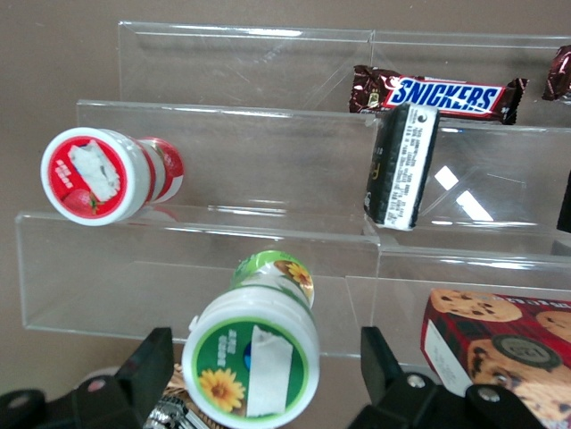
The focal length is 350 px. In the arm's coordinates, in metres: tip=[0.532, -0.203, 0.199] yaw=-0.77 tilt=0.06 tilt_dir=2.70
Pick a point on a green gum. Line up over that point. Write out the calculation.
Green gum: at (254, 357)
Where the gripper would land: (268, 333)
Error right in the picture ~ -0.003 m
Error up in the picture ~ 0.003 m
Picture right, in the arm's axes = (cos(yaw), sin(yaw)) = (cos(-0.77), sin(-0.77)) = (0.718, -0.696)
Picture up, in the arm's axes = (-sin(yaw), cos(yaw)) = (0.696, 0.718)
Move = error right * picture right + error up * picture up = -0.003 * (0.718, -0.696) + 0.003 * (0.696, 0.718) = (0.000, 0.004) m
Target = tip + move = (0.532, -0.203) + (0.000, 0.004) = (0.532, -0.199) m
Length of the move = sqrt(0.000**2 + 0.004**2) = 0.004 m
Lined up already (within 0.02 m)? 0.004 < 0.02, so yes
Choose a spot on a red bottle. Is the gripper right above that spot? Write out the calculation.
Red bottle: at (98, 176)
Where the gripper would land: (268, 333)
Error right in the picture ~ -0.097 m
Error up in the picture ~ 0.071 m
Picture right, in the arm's axes = (cos(yaw), sin(yaw)) = (cos(-0.77), sin(-0.77)) = (0.718, -0.696)
Picture up, in the arm's axes = (-sin(yaw), cos(yaw)) = (0.696, 0.718)
Move = error right * picture right + error up * picture up = -0.097 * (0.718, -0.696) + 0.071 * (0.696, 0.718) = (-0.020, 0.118) m
Target = tip + move = (0.532, -0.203) + (-0.020, 0.118) = (0.512, -0.085) m
Length of the move = sqrt((-0.020)**2 + 0.118**2) = 0.120 m
Lined up (within 0.02 m)? 0.120 >= 0.02, so no
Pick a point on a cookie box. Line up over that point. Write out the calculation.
Cookie box: at (500, 344)
Where the gripper would land: (268, 333)
Error right in the picture ~ 0.100 m
Error up in the picture ~ -0.003 m
Picture right, in the arm's axes = (cos(yaw), sin(yaw)) = (cos(-0.77), sin(-0.77)) = (0.718, -0.696)
Picture up, in the arm's axes = (-sin(yaw), cos(yaw)) = (0.696, 0.718)
Move = error right * picture right + error up * picture up = 0.100 * (0.718, -0.696) + (-0.003) * (0.696, 0.718) = (0.070, -0.072) m
Target = tip + move = (0.532, -0.203) + (0.070, -0.072) = (0.602, -0.275) m
Length of the move = sqrt(0.070**2 + (-0.072)**2) = 0.100 m
Lined up already (within 0.02 m)? 0.100 >= 0.02, so no
